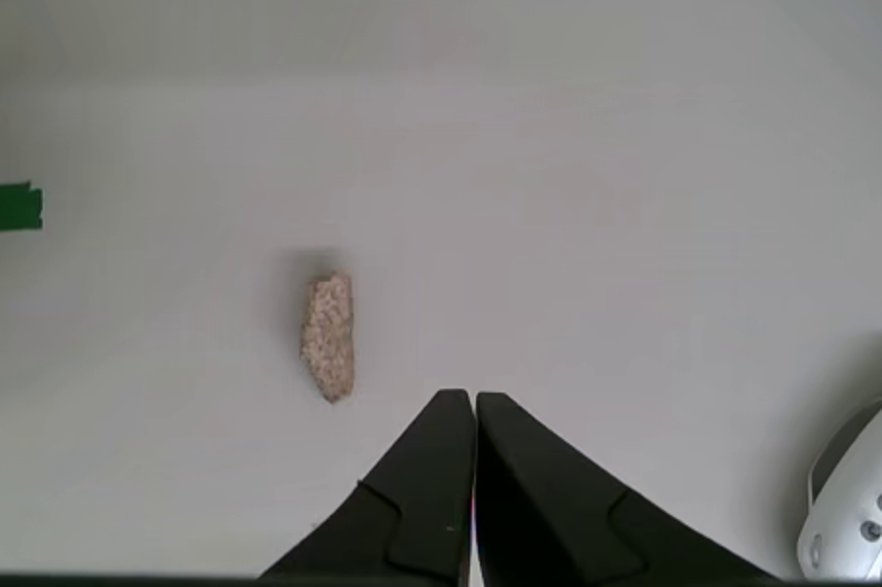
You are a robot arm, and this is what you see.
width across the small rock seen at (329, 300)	2.6 cm
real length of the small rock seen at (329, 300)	6.7 cm
